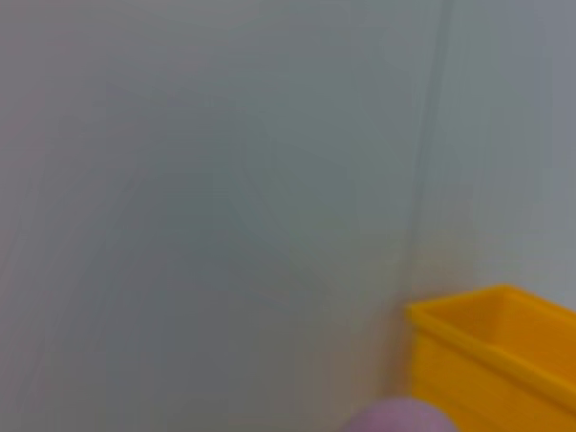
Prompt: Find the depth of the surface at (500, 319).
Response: Roughly 54.6 cm.

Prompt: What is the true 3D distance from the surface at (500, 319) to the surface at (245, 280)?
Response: Roughly 28.6 cm.

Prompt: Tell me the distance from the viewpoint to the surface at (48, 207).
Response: Roughly 29.2 cm.

